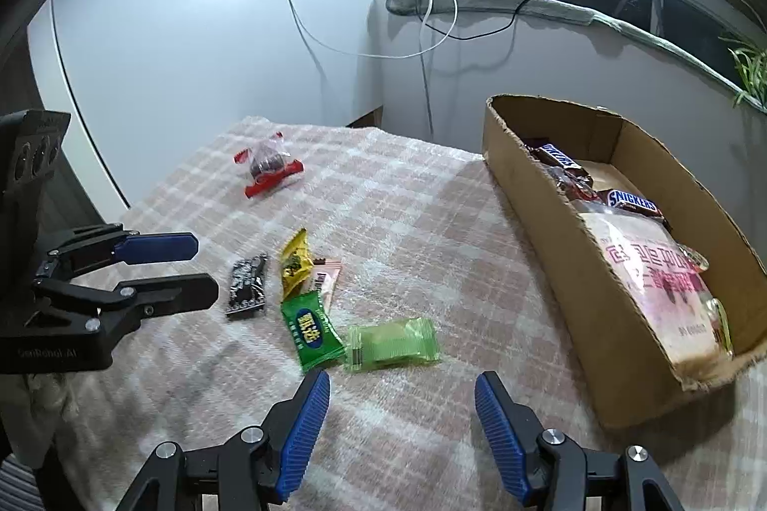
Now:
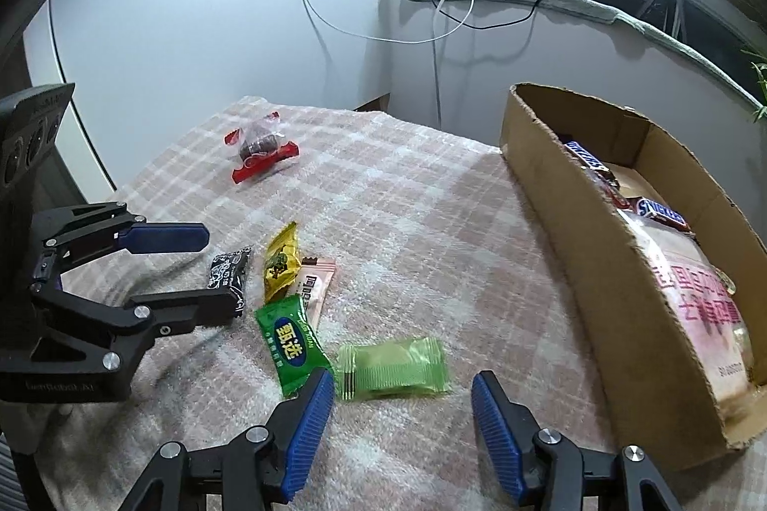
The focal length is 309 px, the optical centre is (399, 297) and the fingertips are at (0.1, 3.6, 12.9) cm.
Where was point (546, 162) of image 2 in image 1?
[517, 167]
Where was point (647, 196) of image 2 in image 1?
[620, 187]
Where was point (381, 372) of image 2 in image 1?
[383, 346]
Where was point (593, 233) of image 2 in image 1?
[557, 229]
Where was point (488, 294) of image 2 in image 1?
[472, 281]
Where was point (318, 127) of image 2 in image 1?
[318, 144]
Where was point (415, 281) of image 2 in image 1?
[410, 273]
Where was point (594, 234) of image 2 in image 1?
[558, 229]
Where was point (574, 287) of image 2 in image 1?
[547, 272]
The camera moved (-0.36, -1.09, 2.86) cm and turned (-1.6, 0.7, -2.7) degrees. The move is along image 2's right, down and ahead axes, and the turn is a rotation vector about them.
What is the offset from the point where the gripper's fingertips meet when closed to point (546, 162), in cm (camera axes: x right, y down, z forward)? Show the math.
Match in image 1: (517, 167)
Lens distortion: too large to triangulate
Depth by eye: about 14.1 cm
Right of the camera: about 7.9 cm
Down from the camera: about -7.2 cm
From the fingertips = (right, down, depth) - fingertips = (7.9, -7.2, 14.1) - (0.1, 3.6, 12.9) = (7.8, -10.8, 1.2) cm
Is that point where the fingertips would close? no
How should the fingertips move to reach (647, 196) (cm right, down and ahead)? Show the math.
Match in image 1: (620, 187)
Lens distortion: too large to triangulate
Depth by eye: about 19.5 cm
Right of the camera: about 22.0 cm
Down from the camera: about -8.9 cm
From the fingertips = (right, down, depth) - fingertips = (22.0, -8.9, 19.5) - (0.1, 3.6, 12.9) = (21.9, -12.5, 6.6) cm
Is that point where the fingertips would close? no
